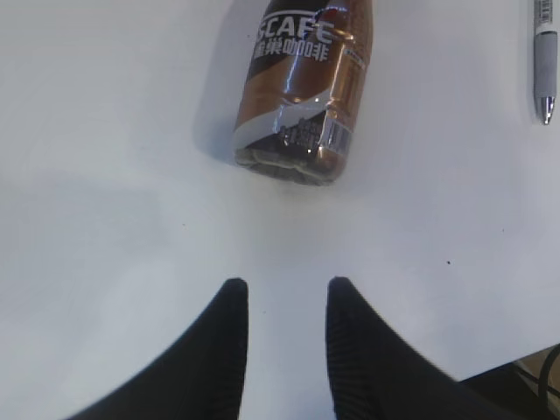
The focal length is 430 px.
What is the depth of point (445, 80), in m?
0.262
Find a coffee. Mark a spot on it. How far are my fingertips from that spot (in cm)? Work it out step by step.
Where the fingertips would meet: at (288, 309), depth ~ 12.0 cm
Coffee: at (301, 87), depth ~ 18.9 cm
Ahead = object depth - fingertip depth = 18.9 - 12.0 = 6.9 cm
Right of the fingertips ~ 0.7 cm
Down from the fingertips ~ -7.9 cm
Total distance = sqrt(ahead**2 + right**2 + down**2) = sqrt(6.9**2 + 0.7**2 + (-7.9)**2) = 10.5 cm
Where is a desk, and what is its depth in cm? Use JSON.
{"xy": [105, 176], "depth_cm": 23.5}
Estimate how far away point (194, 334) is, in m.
0.088
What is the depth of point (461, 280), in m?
0.261
